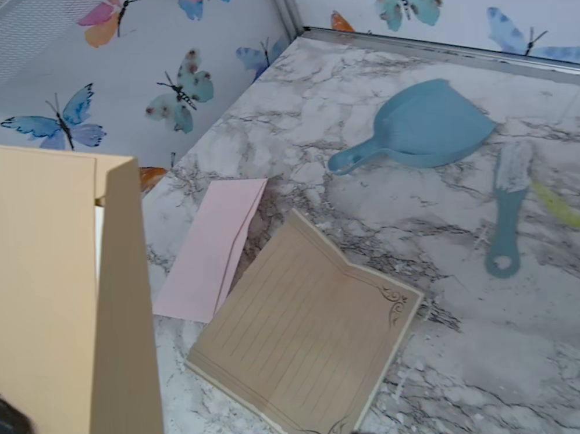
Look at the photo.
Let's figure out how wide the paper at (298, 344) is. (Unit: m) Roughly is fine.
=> roughly 0.17m
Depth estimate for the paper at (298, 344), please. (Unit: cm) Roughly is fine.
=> Estimated at 43cm.
